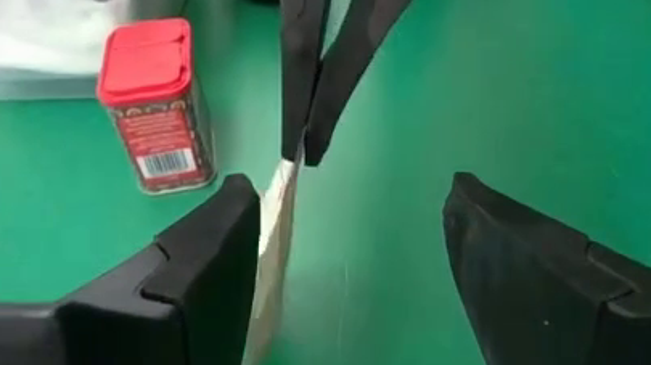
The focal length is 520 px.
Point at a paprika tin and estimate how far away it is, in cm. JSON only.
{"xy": [148, 92], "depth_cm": 27.0}
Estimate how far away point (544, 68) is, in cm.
38.7
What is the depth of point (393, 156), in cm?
33.5
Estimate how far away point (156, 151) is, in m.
0.299
